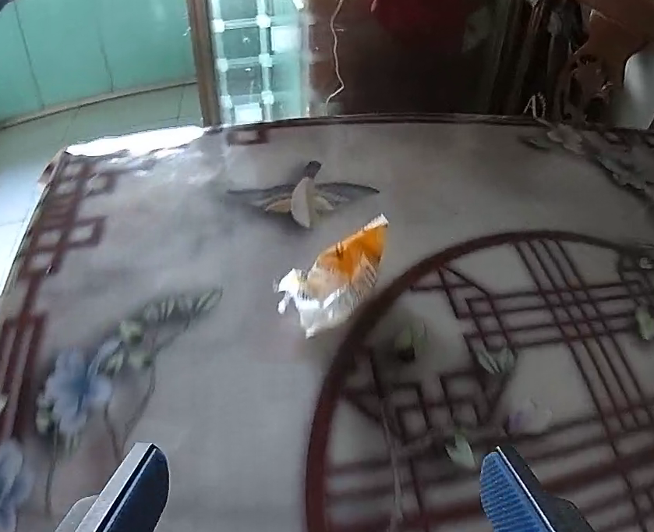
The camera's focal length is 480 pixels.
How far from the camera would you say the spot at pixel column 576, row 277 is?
About 14.3 inches
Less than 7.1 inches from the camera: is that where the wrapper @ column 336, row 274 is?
No
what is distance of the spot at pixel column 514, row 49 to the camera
About 36.7 inches
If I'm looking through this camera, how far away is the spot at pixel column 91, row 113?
About 85.4 inches
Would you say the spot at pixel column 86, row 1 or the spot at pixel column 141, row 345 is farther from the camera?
The spot at pixel column 86, row 1
